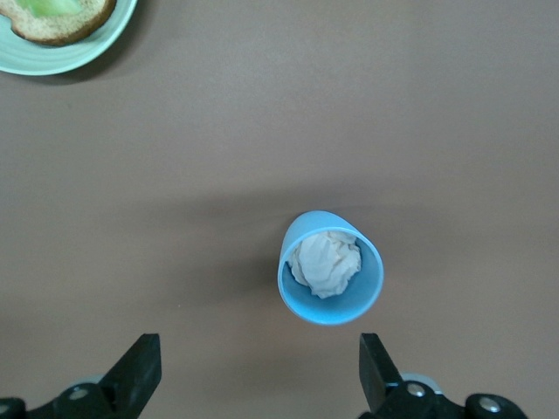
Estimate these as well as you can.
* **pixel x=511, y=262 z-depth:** 36 centimetres
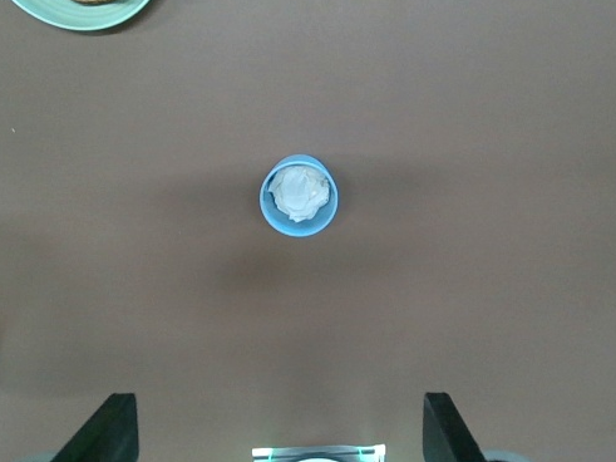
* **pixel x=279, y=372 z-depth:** 68 centimetres
